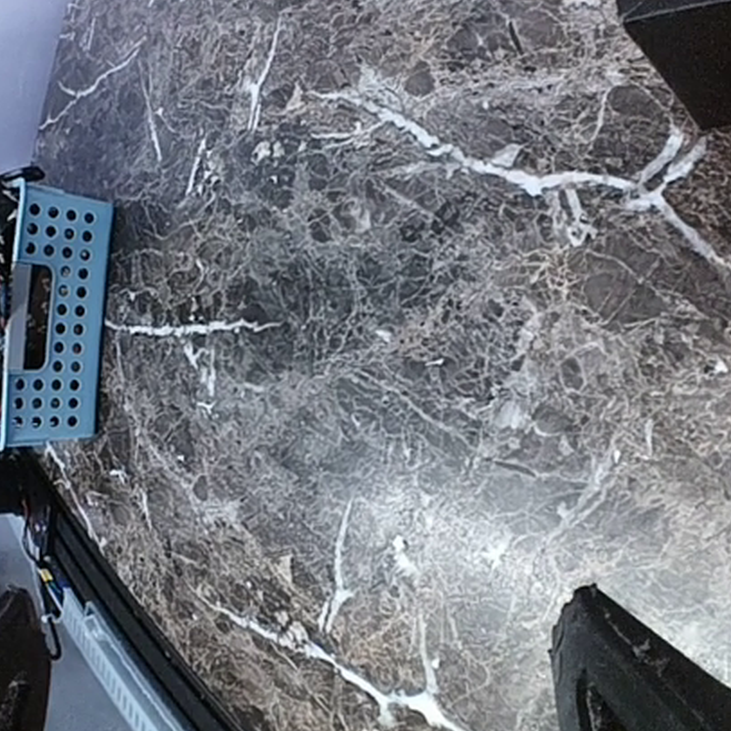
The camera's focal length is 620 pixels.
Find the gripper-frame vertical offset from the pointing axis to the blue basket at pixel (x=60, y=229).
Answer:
42 mm down
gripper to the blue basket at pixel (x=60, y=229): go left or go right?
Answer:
left
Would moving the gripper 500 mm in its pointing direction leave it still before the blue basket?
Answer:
no
